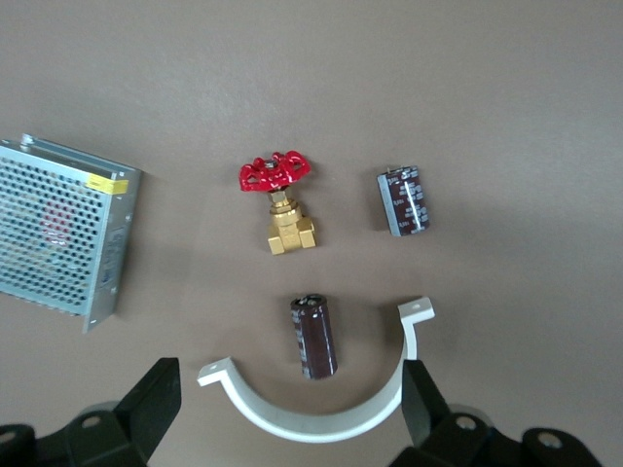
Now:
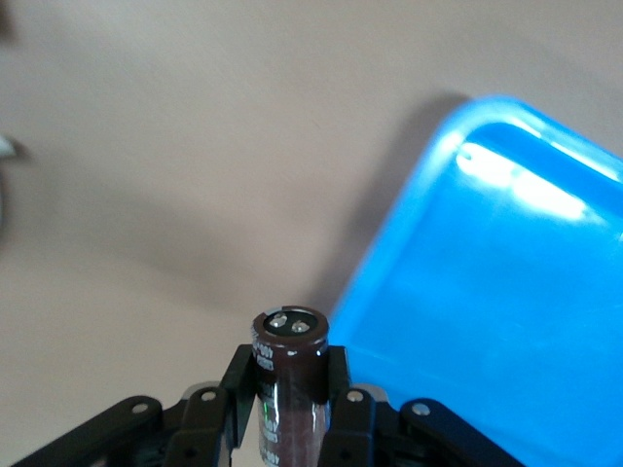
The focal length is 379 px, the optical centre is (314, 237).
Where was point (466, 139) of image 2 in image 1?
out of view
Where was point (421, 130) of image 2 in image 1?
out of view
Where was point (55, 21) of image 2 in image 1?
[463, 207]
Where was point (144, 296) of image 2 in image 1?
[523, 398]
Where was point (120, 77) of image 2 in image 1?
[508, 235]
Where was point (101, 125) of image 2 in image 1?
[493, 272]
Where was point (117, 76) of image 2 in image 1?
[506, 235]
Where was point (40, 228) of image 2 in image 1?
[441, 357]
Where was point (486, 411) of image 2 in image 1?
out of view
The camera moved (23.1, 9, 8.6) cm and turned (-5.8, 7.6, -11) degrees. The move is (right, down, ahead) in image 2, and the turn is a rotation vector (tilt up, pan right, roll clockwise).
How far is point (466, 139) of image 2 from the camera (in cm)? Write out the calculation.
Same point in image 1: out of view, so can't triangulate
Depth by eye: about 23.7 cm
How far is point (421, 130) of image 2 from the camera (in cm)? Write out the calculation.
Same point in image 1: out of view, so can't triangulate
Depth by eye: about 24.1 cm
